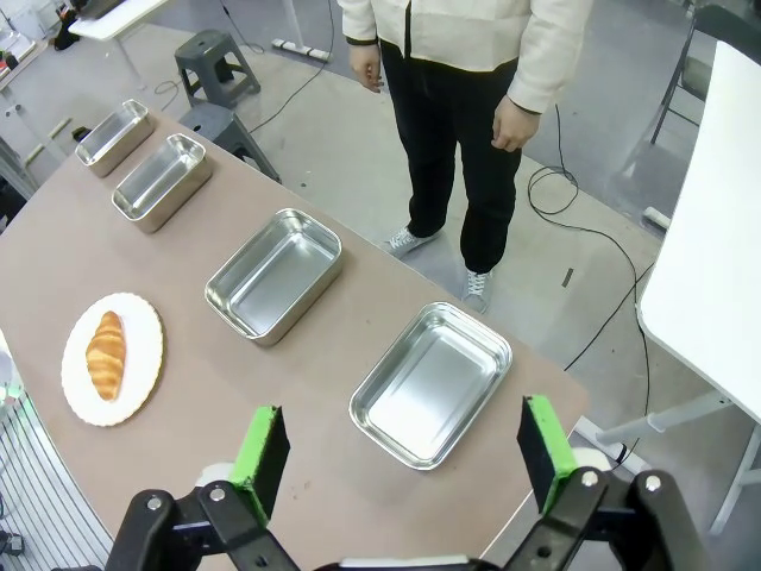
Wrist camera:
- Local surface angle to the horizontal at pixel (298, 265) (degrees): 1
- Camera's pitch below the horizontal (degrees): 63
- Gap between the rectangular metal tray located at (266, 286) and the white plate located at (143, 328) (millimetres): 92
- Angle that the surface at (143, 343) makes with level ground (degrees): 6
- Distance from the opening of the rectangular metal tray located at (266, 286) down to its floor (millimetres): 52
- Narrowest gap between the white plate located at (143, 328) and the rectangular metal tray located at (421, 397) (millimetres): 298
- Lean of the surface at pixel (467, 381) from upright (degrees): 88
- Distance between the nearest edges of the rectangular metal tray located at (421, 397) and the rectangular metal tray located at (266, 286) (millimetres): 124
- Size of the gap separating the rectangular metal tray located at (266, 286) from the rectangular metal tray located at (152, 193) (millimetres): 190
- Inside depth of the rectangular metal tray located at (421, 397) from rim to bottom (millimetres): 49
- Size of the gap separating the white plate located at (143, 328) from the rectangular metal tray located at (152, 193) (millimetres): 113
